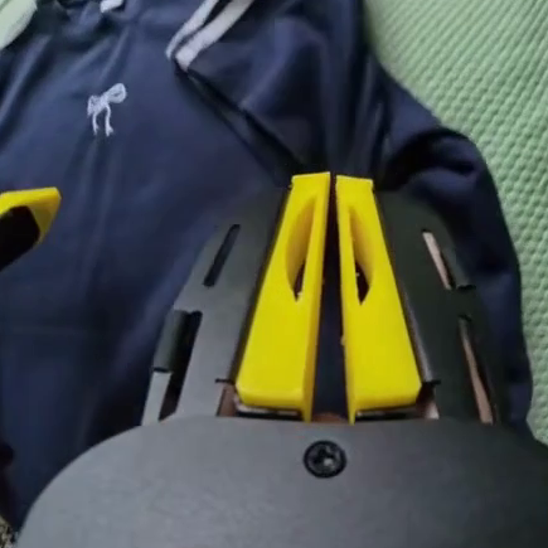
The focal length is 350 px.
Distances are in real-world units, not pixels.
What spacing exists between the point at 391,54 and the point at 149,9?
0.218m

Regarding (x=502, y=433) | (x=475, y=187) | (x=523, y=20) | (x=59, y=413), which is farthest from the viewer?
(x=59, y=413)

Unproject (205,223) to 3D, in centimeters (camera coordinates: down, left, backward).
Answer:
(-2.9, 4.1, -20.9)

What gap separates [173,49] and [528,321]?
11.24 inches

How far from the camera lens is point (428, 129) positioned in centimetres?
14.3

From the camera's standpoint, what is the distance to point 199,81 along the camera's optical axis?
0.214 meters

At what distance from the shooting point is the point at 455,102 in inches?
6.41

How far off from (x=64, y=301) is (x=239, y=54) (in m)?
0.214

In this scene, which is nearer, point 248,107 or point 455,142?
point 455,142

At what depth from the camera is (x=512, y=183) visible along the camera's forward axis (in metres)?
0.155

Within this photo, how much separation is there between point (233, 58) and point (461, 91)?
148 mm

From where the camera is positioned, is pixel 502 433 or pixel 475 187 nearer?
pixel 502 433

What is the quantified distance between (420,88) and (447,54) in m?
0.032

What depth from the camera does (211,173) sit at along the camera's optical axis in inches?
8.22

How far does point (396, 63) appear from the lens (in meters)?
0.173

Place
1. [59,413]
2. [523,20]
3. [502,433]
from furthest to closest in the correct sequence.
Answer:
[59,413]
[523,20]
[502,433]

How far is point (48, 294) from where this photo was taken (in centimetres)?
25.0

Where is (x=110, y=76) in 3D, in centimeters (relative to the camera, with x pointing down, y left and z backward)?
(-15.3, 14.3, -24.7)

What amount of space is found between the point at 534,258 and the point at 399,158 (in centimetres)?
9.2

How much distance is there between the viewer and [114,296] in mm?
228

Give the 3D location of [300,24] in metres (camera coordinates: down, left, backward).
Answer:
(-0.148, -0.011, -0.175)

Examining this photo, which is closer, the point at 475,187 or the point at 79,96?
the point at 475,187

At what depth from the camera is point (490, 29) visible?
0.508ft
